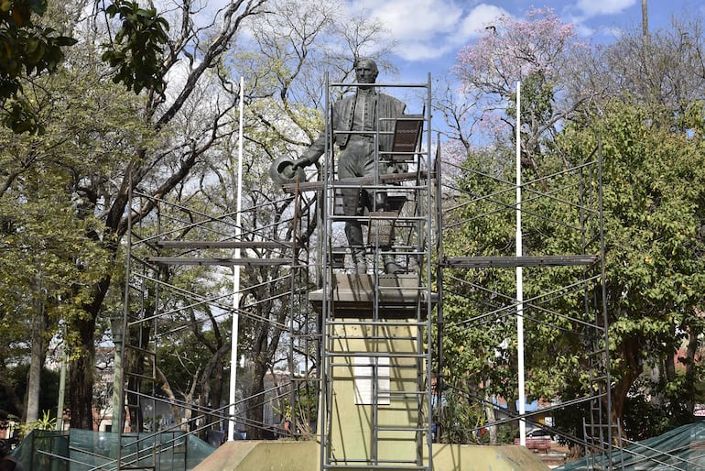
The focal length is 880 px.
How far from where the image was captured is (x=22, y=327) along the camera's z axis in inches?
959

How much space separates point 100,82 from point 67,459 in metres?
8.84

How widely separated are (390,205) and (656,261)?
10.2m

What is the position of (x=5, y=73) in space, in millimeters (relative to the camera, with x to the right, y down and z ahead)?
(-2710, -1260, 6879)

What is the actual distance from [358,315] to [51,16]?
13.4 metres

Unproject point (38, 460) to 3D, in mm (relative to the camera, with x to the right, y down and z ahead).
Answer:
(-6338, 4543, 17828)

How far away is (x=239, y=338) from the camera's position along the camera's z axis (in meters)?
36.9

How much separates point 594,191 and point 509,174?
4.53 metres

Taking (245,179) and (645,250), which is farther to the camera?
(245,179)

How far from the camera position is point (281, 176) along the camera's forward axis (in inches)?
454

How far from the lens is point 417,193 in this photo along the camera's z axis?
11992 millimetres

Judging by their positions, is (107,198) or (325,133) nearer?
(325,133)

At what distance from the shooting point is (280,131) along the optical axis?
104 feet

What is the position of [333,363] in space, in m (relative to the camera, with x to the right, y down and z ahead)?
(-0.22, 1.48, 10.25)

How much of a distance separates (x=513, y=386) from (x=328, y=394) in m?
12.9

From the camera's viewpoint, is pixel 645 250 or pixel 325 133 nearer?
pixel 325 133

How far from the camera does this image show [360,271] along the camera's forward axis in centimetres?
1081

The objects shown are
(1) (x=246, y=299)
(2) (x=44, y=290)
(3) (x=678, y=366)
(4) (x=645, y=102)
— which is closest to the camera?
(2) (x=44, y=290)

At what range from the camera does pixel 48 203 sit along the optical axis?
70.8 ft

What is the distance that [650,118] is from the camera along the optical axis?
26.0 meters

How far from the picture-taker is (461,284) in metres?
22.7

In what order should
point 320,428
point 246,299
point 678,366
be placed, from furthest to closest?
1. point 678,366
2. point 246,299
3. point 320,428

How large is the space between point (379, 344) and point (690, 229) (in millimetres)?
11768
